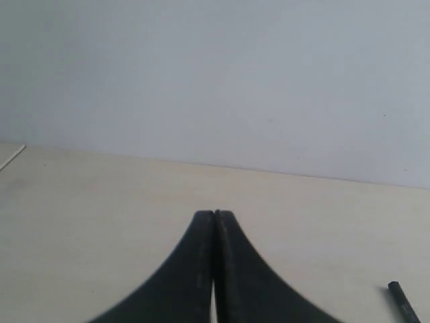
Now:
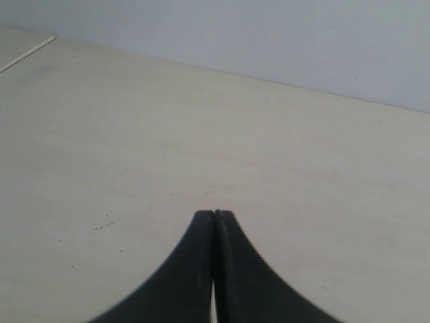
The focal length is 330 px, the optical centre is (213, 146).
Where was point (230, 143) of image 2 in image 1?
hidden
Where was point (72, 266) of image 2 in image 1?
out of view
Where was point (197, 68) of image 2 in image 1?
[164, 163]
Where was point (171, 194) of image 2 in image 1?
hidden
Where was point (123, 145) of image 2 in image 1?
[100, 260]
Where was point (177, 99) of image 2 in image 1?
[147, 201]
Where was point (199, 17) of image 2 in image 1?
[162, 123]
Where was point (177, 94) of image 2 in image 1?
[148, 195]
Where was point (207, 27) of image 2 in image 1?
[170, 131]
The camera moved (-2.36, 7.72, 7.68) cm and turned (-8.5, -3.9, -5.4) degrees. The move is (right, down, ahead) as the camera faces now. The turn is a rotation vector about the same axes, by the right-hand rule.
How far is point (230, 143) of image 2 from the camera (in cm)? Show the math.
Same point in image 1: hidden, so can't triangulate
Depth ≈ 46.4 cm
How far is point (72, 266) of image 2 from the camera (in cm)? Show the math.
Same point in image 1: out of view, so can't triangulate
Depth ≈ 28.3 cm
